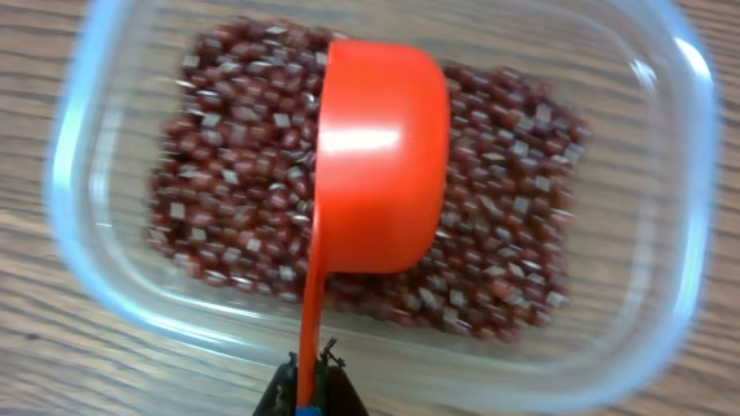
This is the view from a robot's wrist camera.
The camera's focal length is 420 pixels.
Checking: how far is the orange scoop seen at 383,116 from my camera right now in inches? Use a full sentence.
Answer: The orange scoop seen at 383,116 sits 4 inches from the camera.
How far in front of the tool tip does the bowl seen at 614,50 sit along the approach axis, ignoring sideways offset in inches? Use a full sentence.
Answer: The axial distance from the jaws to the bowl seen at 614,50 is 5 inches.
Relative to the hand, does the bowl seen at 614,50 fall on the left or right? Use a full sentence.
Answer: From the hand's current position, the bowl seen at 614,50 is to the right.
For a straight-on approach to the orange scoop seen at 383,116, what lateral and vertical repositioning does the gripper need first in inches? Use a full sentence.
Answer: To aim the arm at the orange scoop seen at 383,116, jog it 1 inch to the right and 2 inches up.
